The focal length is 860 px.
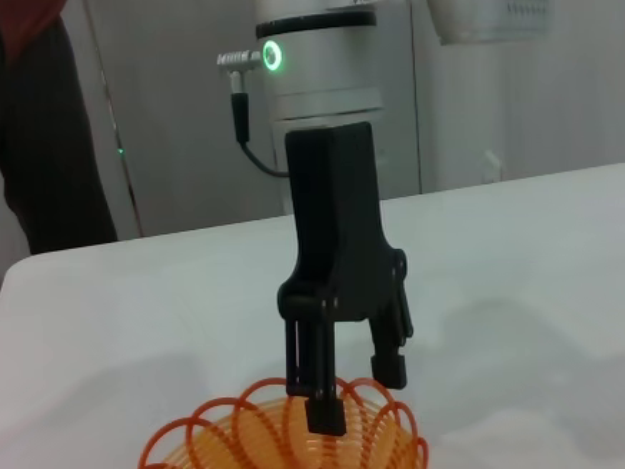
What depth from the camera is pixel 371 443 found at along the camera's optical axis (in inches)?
17.14

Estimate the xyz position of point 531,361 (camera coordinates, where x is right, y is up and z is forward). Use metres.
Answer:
(0.144, -0.083, 0.560)

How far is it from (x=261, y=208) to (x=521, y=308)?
63.72 inches

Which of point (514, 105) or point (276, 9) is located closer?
point (276, 9)

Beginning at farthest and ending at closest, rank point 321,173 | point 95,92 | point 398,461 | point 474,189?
point 95,92 → point 474,189 → point 398,461 → point 321,173

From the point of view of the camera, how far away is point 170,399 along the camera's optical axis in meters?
0.554

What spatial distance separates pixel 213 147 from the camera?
2136 millimetres

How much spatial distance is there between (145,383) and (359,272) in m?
0.247

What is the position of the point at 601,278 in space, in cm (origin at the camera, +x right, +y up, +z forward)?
(22.0, -3.3, 65.0)

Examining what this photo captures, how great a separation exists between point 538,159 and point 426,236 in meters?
0.632

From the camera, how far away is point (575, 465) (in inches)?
18.41

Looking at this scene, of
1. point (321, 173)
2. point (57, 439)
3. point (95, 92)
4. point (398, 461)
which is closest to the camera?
point (321, 173)

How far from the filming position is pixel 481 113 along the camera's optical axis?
1590mm

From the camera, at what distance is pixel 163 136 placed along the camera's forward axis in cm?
212.2

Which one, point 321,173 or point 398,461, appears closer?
point 321,173

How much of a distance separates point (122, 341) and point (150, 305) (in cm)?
5.1

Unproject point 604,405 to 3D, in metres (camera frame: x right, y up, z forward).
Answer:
(0.176, -0.103, 0.512)

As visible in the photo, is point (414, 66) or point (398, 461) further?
point (414, 66)

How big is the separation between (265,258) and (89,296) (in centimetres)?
14.2

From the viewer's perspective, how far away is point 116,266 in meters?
0.731

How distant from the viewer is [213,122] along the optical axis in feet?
6.911

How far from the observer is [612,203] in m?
0.769

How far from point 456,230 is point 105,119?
4.957ft
